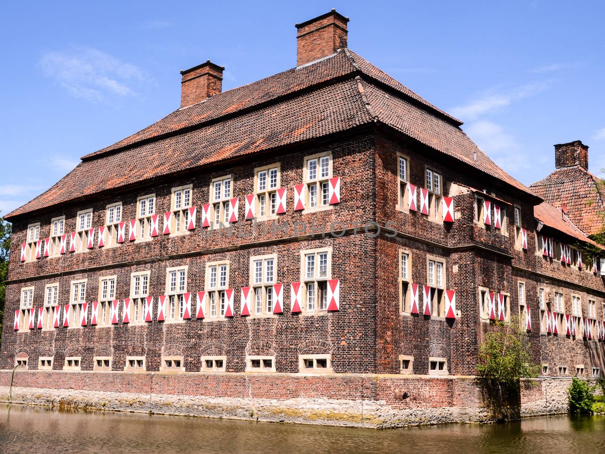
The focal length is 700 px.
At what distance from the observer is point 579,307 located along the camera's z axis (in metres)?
31.2

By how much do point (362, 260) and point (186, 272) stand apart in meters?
7.59

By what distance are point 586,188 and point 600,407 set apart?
1532 cm

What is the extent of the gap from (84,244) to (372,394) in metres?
15.6

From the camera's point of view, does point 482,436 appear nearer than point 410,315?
Yes

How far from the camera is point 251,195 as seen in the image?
2305 centimetres

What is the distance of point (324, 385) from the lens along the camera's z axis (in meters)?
19.3

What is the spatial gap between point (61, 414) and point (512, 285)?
52.6 feet

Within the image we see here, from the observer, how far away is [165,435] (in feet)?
55.3

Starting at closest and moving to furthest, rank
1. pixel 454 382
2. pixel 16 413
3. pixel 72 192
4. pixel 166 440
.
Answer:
pixel 166 440
pixel 454 382
pixel 16 413
pixel 72 192

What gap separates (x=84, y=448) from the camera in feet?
47.7

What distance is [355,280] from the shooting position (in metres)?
19.7

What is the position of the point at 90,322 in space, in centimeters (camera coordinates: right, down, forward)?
(-835, 375, 2753)

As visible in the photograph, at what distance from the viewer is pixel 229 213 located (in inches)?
936

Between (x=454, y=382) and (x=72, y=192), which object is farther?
(x=72, y=192)

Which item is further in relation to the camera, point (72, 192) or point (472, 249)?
point (72, 192)

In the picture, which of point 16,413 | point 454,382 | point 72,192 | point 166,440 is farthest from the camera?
point 72,192

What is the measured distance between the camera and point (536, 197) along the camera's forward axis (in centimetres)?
2738

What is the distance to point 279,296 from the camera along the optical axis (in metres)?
21.3

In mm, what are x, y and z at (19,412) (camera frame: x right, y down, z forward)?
(-10056, 6569, 24815)

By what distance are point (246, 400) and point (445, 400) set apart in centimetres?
589

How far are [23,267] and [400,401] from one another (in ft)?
66.2

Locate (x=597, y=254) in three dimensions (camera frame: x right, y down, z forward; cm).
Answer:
(1419, 133, 3386)
